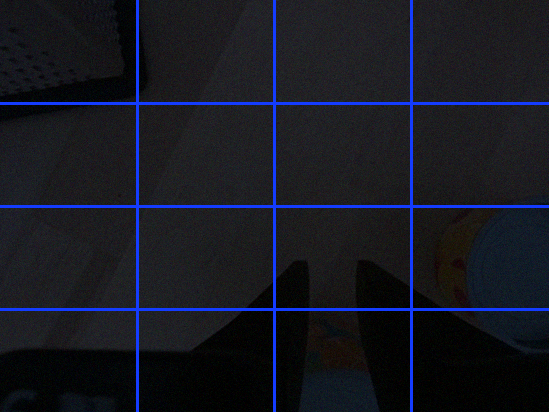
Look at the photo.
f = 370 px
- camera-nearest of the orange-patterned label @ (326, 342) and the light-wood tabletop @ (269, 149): The orange-patterned label.
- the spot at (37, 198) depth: 184 mm.
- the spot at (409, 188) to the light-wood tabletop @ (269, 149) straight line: 71 mm.
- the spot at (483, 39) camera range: 175 mm.
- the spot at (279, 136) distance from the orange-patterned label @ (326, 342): 96 mm.
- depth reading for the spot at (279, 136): 179 mm.
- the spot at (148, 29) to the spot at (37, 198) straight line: 98 mm.
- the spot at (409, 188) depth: 177 mm.
